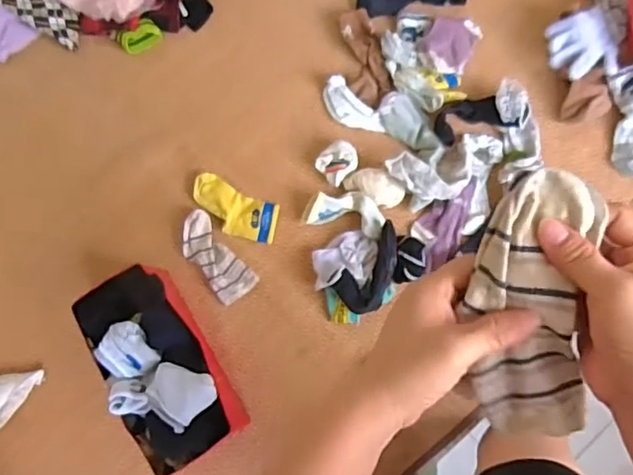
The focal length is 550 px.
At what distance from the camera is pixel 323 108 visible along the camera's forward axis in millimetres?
890

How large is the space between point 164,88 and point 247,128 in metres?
0.169

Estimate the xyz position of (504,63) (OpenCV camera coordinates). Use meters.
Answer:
(0.297, -0.274, 0.866)

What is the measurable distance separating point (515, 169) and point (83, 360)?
724 millimetres

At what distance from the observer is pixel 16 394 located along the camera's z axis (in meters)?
0.870

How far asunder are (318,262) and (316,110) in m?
0.253

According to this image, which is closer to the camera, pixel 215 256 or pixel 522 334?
pixel 522 334

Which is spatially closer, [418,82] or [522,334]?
[522,334]

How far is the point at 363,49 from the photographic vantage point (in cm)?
88.7

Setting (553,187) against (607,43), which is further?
(607,43)

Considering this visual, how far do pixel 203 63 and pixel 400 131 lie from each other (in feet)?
1.176

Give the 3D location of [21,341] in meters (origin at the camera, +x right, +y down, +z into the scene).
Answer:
(-0.464, 0.164, 0.865)

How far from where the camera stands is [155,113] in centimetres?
95.3

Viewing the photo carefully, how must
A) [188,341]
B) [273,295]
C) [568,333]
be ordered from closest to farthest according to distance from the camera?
[568,333] → [188,341] → [273,295]

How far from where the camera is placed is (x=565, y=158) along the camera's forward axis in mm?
845

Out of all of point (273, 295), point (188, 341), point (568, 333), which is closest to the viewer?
point (568, 333)

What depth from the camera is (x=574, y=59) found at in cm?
80.6

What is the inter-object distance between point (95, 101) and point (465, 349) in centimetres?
87.3

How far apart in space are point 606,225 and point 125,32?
0.860 meters

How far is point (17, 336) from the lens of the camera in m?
0.862

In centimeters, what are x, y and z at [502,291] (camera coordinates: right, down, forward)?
(11.4, 3.3, 33.4)

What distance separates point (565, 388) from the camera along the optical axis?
13.59 inches

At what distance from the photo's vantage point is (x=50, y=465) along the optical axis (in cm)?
85.5
